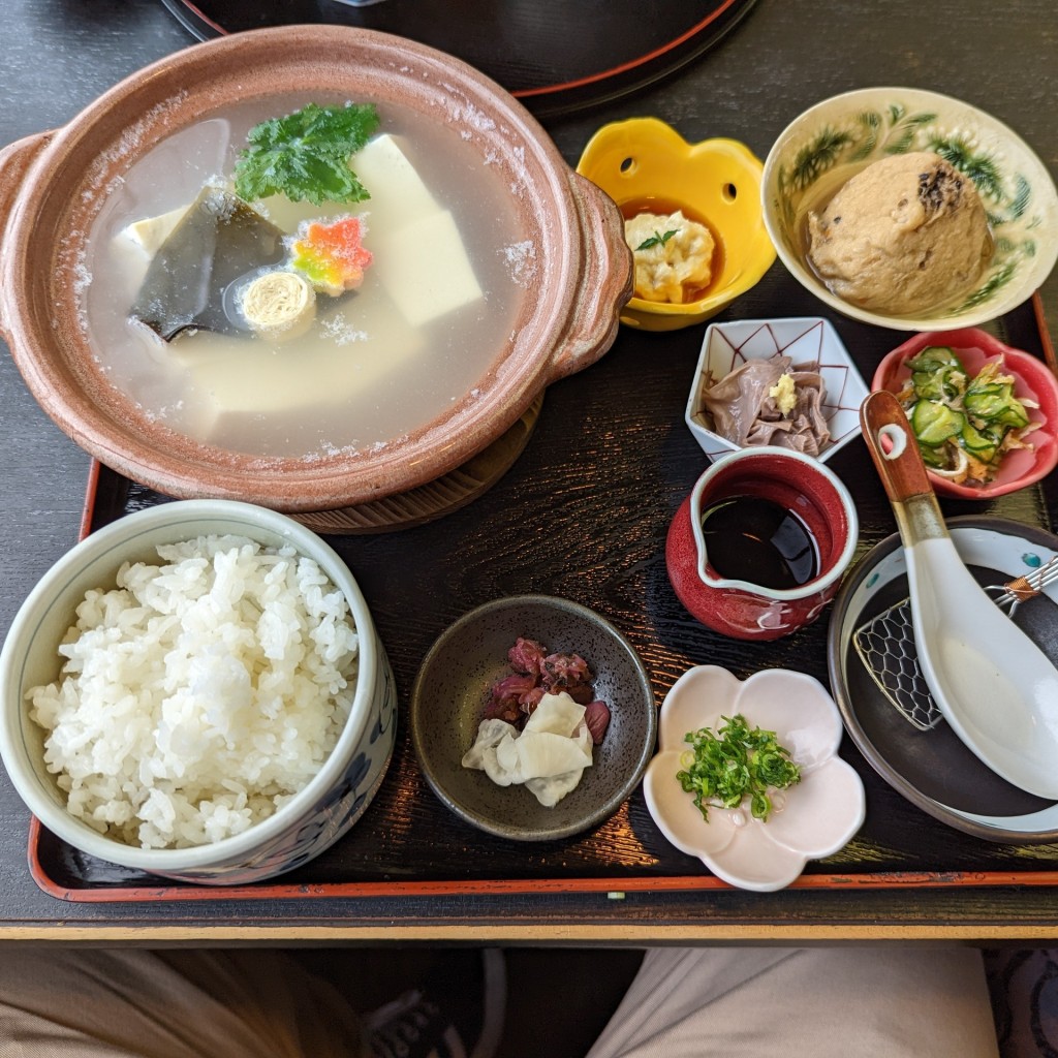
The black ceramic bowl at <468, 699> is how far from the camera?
417 mm.

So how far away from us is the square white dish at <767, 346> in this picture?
445 mm.

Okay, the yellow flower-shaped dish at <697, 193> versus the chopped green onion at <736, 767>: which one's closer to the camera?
The chopped green onion.

